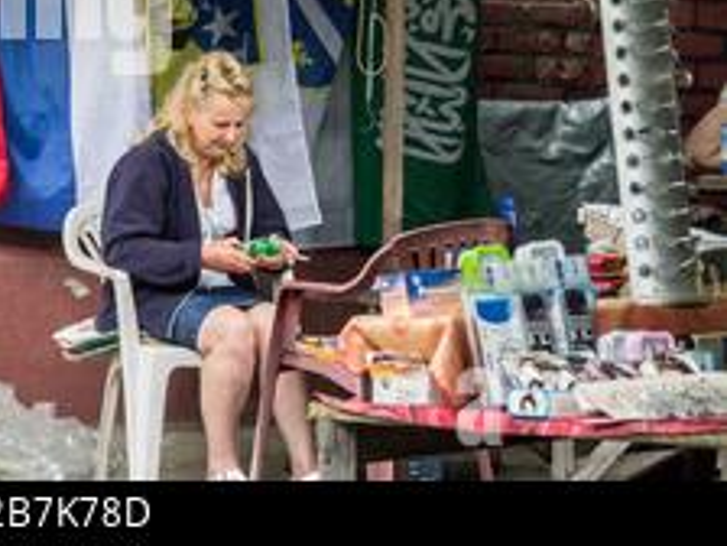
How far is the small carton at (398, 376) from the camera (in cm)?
746.9
